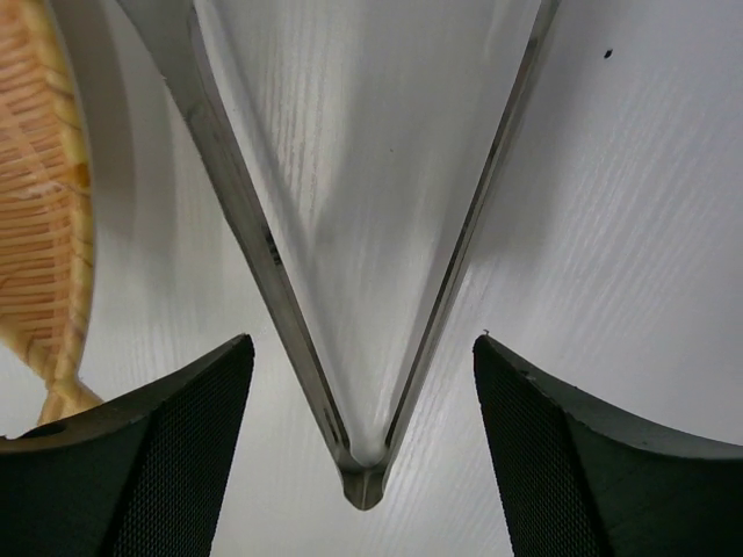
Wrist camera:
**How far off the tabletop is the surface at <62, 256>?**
20 millimetres

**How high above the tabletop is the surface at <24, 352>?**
46 millimetres

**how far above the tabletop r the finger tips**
37 millimetres

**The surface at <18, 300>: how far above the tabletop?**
34 millimetres

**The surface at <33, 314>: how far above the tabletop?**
36 millimetres

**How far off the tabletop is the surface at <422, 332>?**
0 millimetres

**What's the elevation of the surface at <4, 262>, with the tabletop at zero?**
27 millimetres

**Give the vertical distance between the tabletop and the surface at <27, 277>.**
28 millimetres

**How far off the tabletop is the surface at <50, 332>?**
39 millimetres

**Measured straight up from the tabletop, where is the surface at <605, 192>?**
0 millimetres

